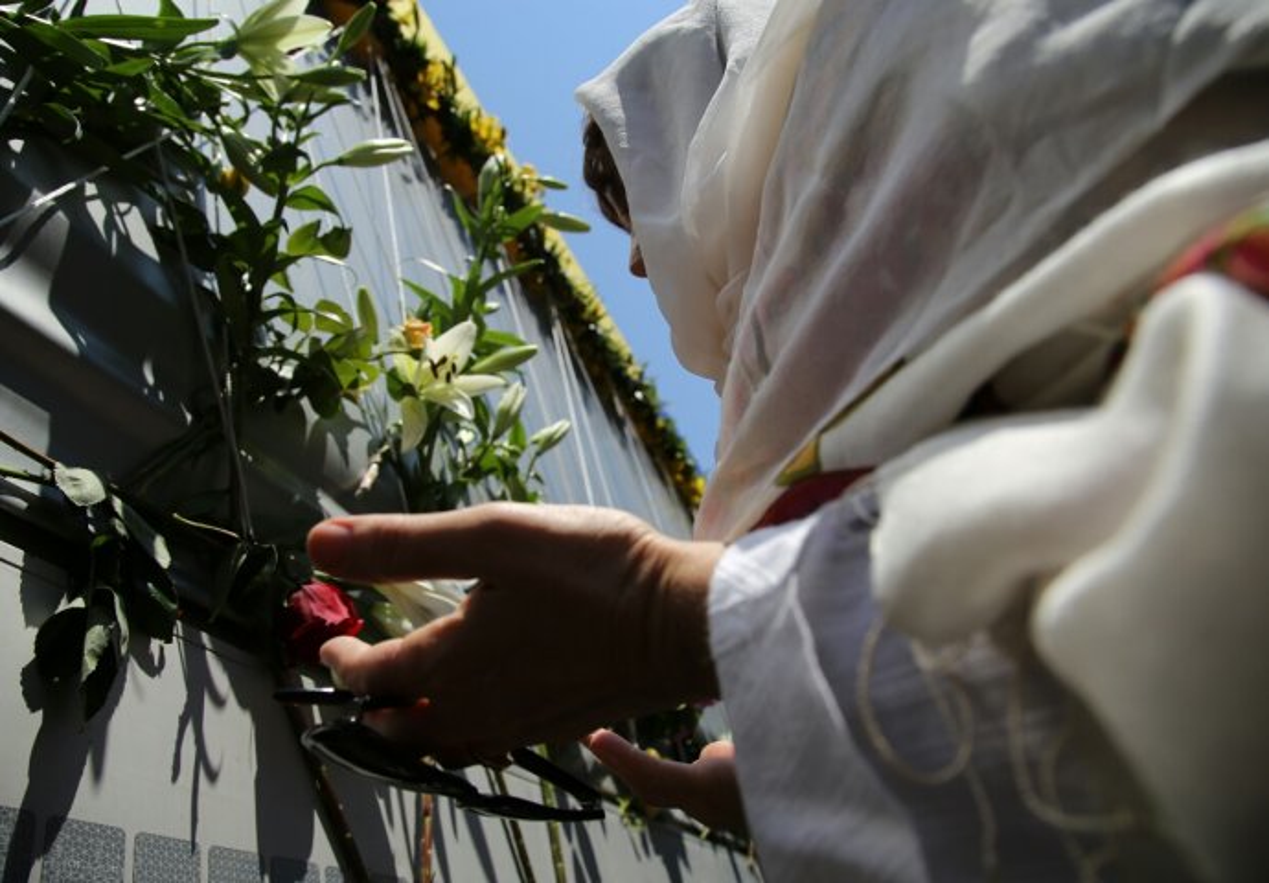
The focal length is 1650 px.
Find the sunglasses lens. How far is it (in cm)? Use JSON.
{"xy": [381, 760], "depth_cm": 67.2}
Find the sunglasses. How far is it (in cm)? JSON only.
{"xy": [429, 775], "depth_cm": 68.3}
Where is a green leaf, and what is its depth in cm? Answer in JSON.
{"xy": [137, 26], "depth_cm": 102.0}
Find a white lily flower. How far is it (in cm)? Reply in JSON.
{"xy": [442, 379], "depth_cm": 126.6}
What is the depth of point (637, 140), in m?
0.911
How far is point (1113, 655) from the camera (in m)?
0.450
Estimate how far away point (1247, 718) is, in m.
0.449
